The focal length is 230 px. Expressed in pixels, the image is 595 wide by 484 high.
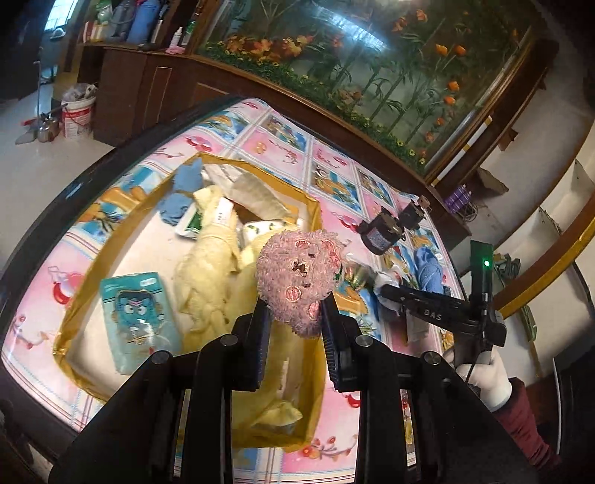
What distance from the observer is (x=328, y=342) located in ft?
0.273

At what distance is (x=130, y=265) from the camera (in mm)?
168

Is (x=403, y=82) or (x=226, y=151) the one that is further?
(x=403, y=82)

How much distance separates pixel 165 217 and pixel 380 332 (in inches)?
11.57

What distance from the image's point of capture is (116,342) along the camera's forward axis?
0.112m

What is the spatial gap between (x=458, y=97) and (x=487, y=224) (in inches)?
38.69

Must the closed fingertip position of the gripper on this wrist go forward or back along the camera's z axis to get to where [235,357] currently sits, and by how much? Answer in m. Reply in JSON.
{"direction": "back", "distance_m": 0.059}

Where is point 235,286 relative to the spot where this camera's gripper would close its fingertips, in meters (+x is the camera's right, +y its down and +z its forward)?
(-0.046, -0.001, 0.044)

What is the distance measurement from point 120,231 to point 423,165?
66.26 inches

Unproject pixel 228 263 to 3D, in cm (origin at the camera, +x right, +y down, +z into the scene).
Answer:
(-5.3, 1.6, 17.8)

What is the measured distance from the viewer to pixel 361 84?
3.559ft

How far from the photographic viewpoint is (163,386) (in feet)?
0.170

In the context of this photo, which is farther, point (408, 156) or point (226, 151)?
point (408, 156)

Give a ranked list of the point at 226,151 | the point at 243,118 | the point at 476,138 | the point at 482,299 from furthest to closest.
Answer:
the point at 476,138 → the point at 243,118 → the point at 226,151 → the point at 482,299

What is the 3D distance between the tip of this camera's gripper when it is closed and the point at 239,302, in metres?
0.055

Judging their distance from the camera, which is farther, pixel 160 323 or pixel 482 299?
pixel 482 299

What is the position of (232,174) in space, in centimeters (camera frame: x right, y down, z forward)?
(-7.0, -7.9, 24.6)

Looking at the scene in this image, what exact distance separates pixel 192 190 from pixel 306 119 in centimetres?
117.6

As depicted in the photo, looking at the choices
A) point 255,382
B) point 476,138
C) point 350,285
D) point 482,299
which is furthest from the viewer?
point 476,138

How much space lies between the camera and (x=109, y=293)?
0.422 ft

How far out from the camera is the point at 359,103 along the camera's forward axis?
1166mm

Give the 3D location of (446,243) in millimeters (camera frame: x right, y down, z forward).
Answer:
(1222, -3, 1556)

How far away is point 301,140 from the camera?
573 mm

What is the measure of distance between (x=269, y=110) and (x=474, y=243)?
604 millimetres

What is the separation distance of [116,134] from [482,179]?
102.15 inches

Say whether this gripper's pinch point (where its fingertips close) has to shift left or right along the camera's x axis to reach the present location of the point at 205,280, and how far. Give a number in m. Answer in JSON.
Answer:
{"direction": "left", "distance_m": 0.065}

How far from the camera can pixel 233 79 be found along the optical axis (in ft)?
3.355
